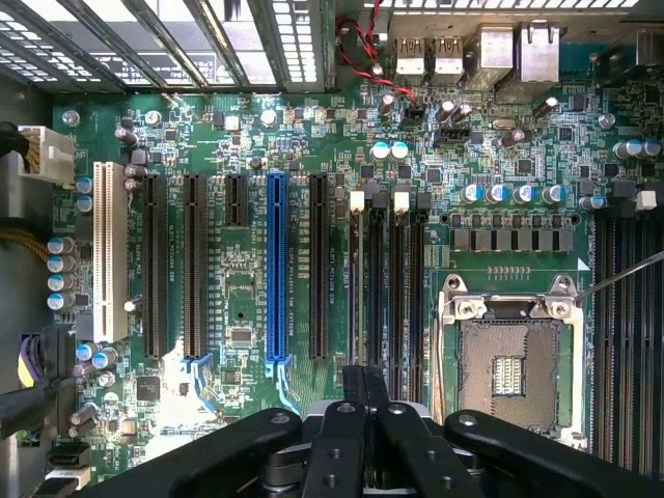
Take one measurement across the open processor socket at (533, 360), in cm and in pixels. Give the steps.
Actual span ≈ 6.5 cm
Opposite edges: (457, 362), (583, 359)
Apparent span = √((583 − 457)² + (362 − 359)²) = 126 px
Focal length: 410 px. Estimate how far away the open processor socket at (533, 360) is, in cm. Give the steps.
Depth = focal length × actual span / apparent span = 410 × 6.5 / 126 = 21.2 cm
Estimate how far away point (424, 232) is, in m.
0.20
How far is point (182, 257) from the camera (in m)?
0.21
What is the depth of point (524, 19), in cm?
17.1
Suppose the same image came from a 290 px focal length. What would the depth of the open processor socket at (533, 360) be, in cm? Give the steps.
Depth = focal length × actual span / apparent span = 290 × 6.5 / 126 = 15.0 cm
